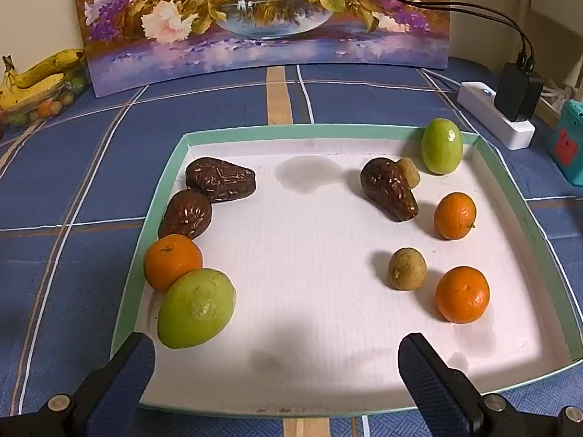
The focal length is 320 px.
1. Sweeping your gaze from the left side of the picture, which of the large green fruit @ (x=198, y=304) or the small tan fruit @ (x=407, y=267) would you notice earlier?
the large green fruit
2. If this photo were rotated 90 degrees clockwise, would the small tan fruit @ (x=407, y=267) end up below or above the large green fruit @ (x=198, y=304)?
below
